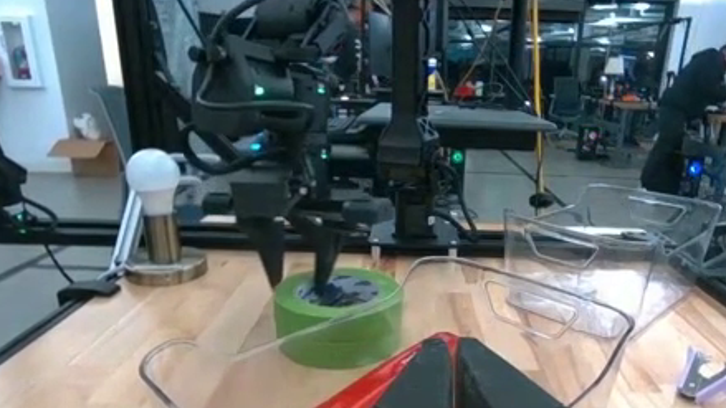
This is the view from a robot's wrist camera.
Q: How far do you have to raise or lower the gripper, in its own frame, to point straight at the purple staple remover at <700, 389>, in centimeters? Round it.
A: Down by 19 cm.
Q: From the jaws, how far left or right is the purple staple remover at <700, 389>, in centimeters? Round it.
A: Right by 23 cm.
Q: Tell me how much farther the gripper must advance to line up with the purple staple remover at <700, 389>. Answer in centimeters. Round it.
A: 28 cm.
